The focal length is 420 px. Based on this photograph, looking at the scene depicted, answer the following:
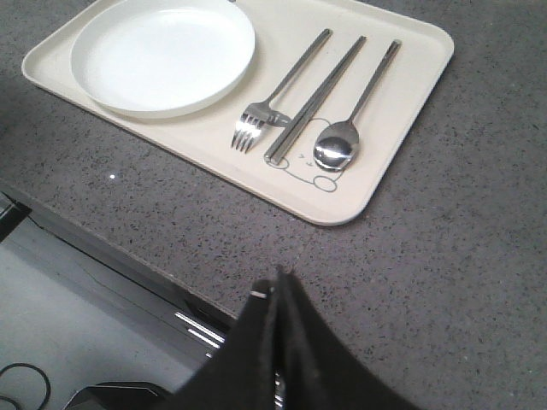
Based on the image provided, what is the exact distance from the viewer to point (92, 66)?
0.433 meters

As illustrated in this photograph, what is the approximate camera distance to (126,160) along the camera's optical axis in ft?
1.227

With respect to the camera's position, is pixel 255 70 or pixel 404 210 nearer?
pixel 404 210

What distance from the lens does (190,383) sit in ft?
0.224

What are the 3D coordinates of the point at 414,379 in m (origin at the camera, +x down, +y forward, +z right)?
(0.118, 0.271, 0.091)

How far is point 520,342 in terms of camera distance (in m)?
0.281

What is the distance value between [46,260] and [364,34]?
115.6cm

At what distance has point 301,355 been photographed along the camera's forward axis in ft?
0.249

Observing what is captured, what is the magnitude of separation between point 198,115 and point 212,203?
0.320 feet

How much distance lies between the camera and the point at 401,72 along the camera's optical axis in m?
0.419

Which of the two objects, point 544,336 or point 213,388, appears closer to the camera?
point 213,388

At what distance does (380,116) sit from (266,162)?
0.117 m

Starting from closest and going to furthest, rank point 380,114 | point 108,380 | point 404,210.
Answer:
point 404,210
point 380,114
point 108,380

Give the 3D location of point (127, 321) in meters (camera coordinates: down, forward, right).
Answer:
(0.341, 1.142, -0.386)

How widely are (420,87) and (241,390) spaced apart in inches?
15.53

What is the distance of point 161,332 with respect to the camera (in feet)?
3.675

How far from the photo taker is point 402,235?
1.066ft

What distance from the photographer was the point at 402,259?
315mm

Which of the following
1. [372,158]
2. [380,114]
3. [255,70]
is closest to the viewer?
[372,158]

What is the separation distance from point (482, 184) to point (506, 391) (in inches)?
6.21

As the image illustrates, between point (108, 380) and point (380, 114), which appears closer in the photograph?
point (380, 114)

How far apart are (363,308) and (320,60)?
258 mm

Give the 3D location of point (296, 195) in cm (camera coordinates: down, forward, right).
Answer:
(0.0, 34.6, 2.1)
